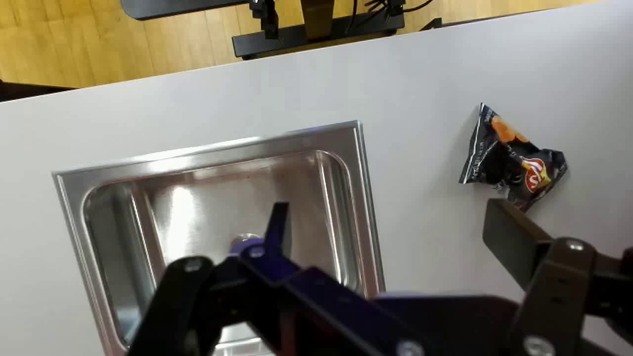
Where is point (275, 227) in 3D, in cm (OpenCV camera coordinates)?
(-1.6, 2.0, 13.3)

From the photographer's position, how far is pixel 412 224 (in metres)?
0.568

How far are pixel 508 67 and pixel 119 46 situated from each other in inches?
53.63

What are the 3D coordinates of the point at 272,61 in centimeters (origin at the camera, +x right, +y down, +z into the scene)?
(-7.0, -16.5, 52.9)

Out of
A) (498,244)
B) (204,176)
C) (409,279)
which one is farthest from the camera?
(204,176)

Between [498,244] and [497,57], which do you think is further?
[497,57]

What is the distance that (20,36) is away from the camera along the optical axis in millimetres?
1367

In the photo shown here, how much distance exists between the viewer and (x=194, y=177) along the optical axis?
65.3cm

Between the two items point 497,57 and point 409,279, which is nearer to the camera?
point 497,57

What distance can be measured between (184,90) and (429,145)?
376 millimetres

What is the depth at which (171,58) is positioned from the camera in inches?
53.74

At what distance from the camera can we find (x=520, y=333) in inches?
2.78

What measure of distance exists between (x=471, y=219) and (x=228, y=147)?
394mm

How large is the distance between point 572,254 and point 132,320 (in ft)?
2.301

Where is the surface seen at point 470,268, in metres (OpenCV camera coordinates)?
(0.242, 0.153, 0.582)

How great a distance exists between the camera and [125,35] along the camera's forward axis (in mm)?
1355

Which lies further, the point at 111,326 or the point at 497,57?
the point at 111,326

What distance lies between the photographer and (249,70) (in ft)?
1.742

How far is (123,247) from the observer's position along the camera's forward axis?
0.631 metres

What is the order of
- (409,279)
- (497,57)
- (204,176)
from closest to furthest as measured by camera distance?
(497,57) < (409,279) < (204,176)

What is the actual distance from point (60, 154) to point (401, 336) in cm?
63.7

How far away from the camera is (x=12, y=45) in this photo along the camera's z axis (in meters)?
1.373
